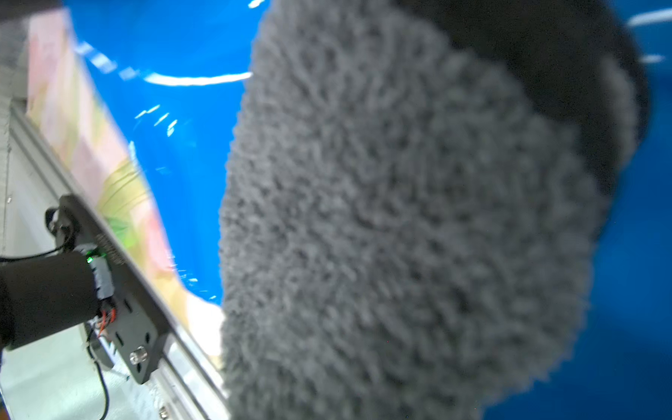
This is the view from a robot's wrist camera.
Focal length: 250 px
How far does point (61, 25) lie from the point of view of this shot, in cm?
Roughly 24.2 cm.
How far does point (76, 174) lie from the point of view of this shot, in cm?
Roughly 25.8 cm.
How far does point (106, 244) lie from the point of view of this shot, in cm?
Roughly 23.0 cm.
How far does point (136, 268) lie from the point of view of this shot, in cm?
Roughly 22.0 cm.
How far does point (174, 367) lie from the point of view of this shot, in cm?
Roughly 20.9 cm.
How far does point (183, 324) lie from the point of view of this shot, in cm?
Roughly 19.7 cm.
